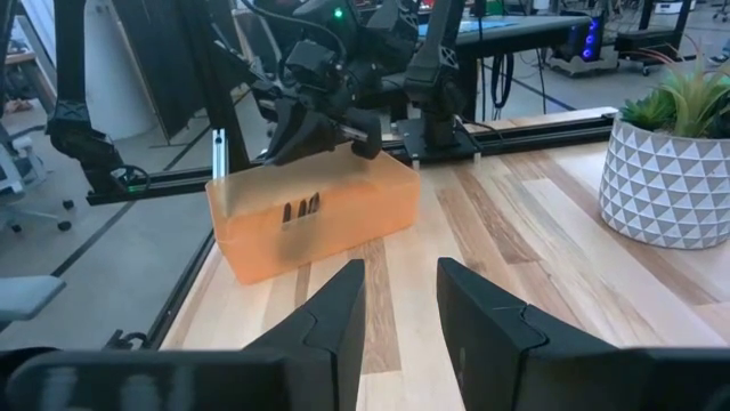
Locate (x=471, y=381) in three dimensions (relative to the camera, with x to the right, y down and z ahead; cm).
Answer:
(2.3, 3.8, 7.9)

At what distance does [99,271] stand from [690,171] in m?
2.478

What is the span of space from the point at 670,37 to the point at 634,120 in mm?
4634

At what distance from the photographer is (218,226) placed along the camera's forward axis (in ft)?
1.418

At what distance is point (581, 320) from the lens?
0.327 meters

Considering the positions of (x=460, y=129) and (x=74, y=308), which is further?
(x=74, y=308)

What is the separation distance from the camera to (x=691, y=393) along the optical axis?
0.118ft

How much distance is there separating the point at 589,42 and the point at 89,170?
480.7cm

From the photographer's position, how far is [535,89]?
3.654m

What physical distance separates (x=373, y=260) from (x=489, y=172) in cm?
27.5

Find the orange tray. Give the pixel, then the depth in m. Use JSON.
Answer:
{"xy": [314, 217], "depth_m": 0.415}

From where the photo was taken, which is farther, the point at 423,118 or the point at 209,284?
the point at 423,118

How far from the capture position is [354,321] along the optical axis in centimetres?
7.3

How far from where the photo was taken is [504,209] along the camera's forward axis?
0.498 m

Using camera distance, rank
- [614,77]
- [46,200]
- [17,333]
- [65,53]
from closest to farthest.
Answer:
[65,53] → [17,333] → [46,200] → [614,77]

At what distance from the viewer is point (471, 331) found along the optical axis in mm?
78

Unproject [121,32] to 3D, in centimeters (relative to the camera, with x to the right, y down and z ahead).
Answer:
(-224.4, -160.1, 335.5)

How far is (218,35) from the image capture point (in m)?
0.543
